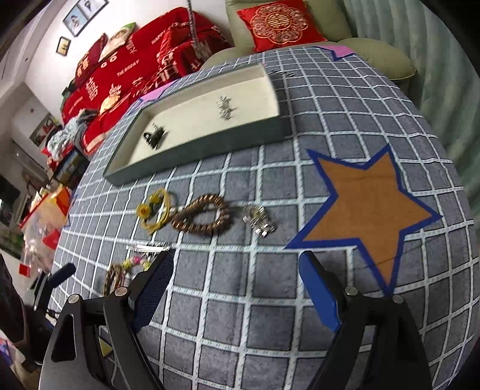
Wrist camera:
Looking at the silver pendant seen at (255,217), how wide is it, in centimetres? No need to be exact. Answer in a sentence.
Width-wise, the silver pendant seen at (255,217) comes in at 2 cm.
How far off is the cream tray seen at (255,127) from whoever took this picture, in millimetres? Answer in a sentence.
The distance between the lens and the cream tray seen at (255,127) is 181 mm.
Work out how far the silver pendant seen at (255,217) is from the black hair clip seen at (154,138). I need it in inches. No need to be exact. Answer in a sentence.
The direct distance between the silver pendant seen at (255,217) and the black hair clip seen at (154,138) works out to 9 in.
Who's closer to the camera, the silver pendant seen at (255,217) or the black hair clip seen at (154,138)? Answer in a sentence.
Of the silver pendant seen at (255,217) and the black hair clip seen at (154,138), nearest the camera position is the silver pendant.
